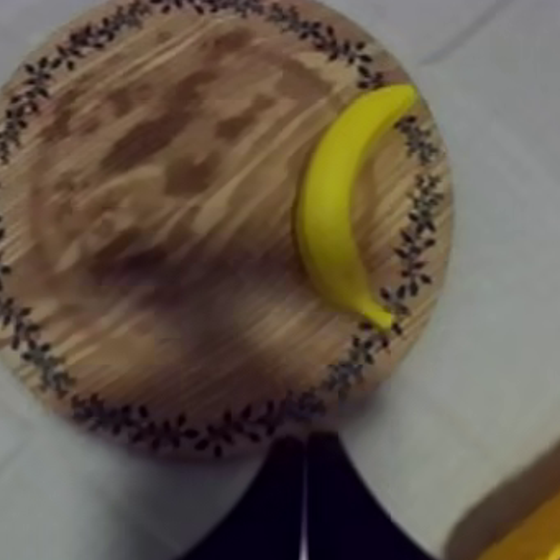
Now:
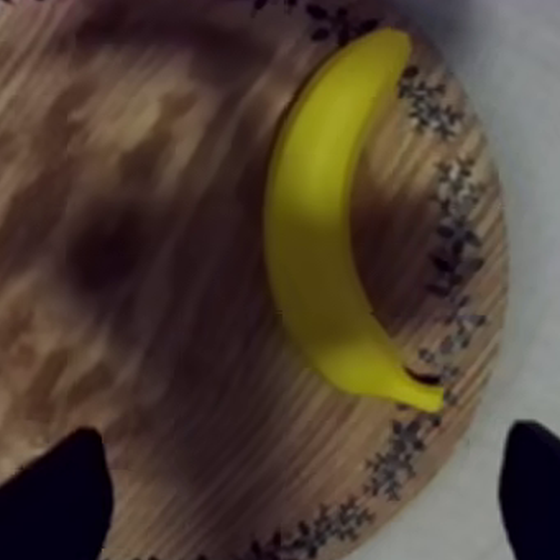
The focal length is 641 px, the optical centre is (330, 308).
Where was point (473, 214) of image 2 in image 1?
[433, 210]
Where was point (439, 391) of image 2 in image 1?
[391, 319]
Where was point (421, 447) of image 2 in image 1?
[370, 361]
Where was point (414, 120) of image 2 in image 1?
[407, 147]
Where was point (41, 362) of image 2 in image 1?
[115, 235]
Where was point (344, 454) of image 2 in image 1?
[313, 354]
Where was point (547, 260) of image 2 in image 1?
[478, 263]
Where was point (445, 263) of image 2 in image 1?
[409, 237]
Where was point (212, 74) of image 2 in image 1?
[291, 91]
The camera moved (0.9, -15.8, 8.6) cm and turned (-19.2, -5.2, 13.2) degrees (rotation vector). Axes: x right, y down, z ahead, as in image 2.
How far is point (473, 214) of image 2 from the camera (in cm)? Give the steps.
Same point in image 1: (433, 210)
Lens distortion: small
With the camera's turn undone = (433, 210) rotated by (19.2, 5.2, -13.2) degrees = (455, -67)
Disparity in y = -67 - 214 = -281 px
Pixels from centre = -67 - 308 = -375 px
Depth = (focal length × move down - pixels from centre × move ahead) / disparity = (641 × (-15.8) - (-375) × 8.6) / (-281) = (-10127.8 - (-3225)) / (-281) = -6902.8 / (-281) = 24.6 cm
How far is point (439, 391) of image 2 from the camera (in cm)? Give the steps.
Same point in image 1: (391, 319)
Lens distortion: small
With the camera's turn undone = (391, 319) rotated by (19.2, 5.2, -13.2) degrees = (431, 75)
Disparity in y = 75 - 391 = -316 px
Pixels from centre = 75 - 308 = -233 px
Depth = (focal length × move down - pixels from centre × move ahead) / disparity = (641 × (-15.8) - (-233) × 8.6) / (-316) = (-10127.8 - (-2003.8)) / (-316) = -8124 / (-316) = 25.7 cm
